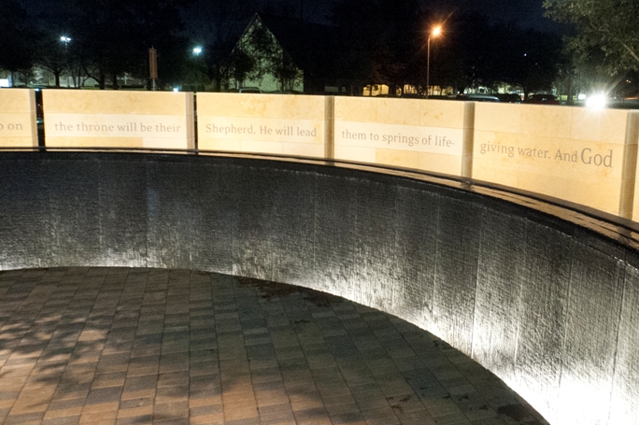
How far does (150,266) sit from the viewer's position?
10.4 m

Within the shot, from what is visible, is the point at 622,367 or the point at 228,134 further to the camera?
the point at 228,134

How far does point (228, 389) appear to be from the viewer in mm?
6321

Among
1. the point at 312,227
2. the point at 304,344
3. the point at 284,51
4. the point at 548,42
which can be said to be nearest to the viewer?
the point at 304,344

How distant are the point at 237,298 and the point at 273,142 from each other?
3406mm

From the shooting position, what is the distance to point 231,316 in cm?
832

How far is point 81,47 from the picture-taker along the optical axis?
4954 cm

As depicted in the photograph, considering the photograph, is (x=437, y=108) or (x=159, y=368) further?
(x=437, y=108)

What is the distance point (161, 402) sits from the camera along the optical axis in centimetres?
612

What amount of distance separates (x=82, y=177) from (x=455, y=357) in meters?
6.09

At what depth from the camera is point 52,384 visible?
6.55 metres

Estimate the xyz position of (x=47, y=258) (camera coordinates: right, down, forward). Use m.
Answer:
(-3.98, 0.67, 10.39)

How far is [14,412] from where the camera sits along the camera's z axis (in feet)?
19.8

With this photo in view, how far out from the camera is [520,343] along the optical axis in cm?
576

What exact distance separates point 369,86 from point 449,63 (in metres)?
8.48

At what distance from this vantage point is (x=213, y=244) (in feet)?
32.8

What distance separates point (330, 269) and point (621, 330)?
503 cm

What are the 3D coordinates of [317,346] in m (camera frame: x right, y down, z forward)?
(-0.02, 1.42, 7.31)

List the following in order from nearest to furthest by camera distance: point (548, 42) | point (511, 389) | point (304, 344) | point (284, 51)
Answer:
point (511, 389) → point (304, 344) → point (284, 51) → point (548, 42)

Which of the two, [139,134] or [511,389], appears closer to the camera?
[511,389]

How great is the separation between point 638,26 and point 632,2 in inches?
16.3

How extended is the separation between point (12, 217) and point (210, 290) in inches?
127

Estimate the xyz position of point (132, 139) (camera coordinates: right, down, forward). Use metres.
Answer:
(-3.22, -1.26, 12.11)
